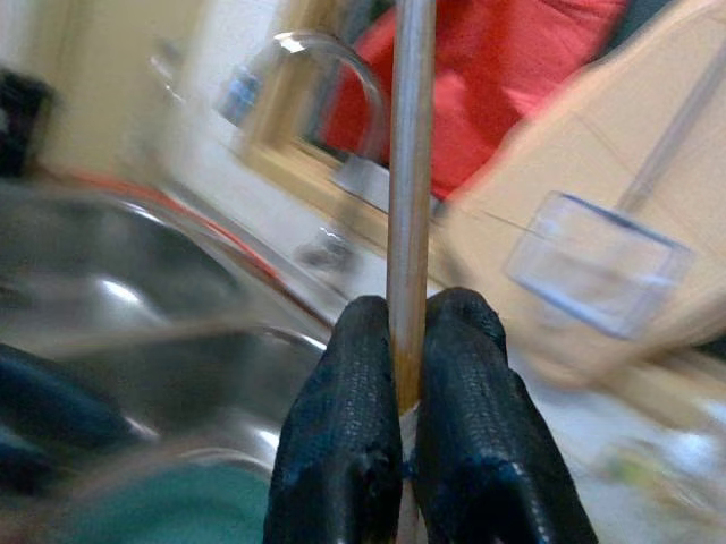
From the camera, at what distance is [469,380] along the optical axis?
6.5 centimetres

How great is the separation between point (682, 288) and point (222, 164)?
70.6 centimetres

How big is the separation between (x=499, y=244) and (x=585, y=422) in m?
0.213

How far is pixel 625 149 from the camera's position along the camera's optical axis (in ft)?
1.515

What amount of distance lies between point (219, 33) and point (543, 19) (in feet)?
1.835

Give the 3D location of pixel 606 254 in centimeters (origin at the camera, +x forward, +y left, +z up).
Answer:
(44.1, -23.7, 1.2)

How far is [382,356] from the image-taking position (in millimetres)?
74

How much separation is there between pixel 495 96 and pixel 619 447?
16.36 inches

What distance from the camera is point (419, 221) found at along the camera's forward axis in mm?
78

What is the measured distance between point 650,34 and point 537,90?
12.2cm

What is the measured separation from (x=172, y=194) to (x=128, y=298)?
0.239 m

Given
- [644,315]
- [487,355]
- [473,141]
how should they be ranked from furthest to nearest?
[473,141] → [644,315] → [487,355]

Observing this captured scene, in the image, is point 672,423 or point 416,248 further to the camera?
point 672,423

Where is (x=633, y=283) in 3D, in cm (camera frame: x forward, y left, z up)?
(42.8, -25.6, -1.6)

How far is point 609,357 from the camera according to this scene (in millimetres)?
462

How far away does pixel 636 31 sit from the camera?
508 millimetres

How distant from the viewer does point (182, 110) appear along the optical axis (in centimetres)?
87.1

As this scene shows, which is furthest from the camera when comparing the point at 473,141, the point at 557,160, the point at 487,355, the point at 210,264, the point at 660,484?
the point at 210,264

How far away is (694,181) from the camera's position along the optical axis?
43.2 cm

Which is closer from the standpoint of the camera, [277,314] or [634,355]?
[634,355]

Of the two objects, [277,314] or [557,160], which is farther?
[277,314]

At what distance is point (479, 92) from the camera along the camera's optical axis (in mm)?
583

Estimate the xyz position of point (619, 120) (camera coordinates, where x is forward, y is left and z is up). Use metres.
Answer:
(0.466, -0.265, 0.150)
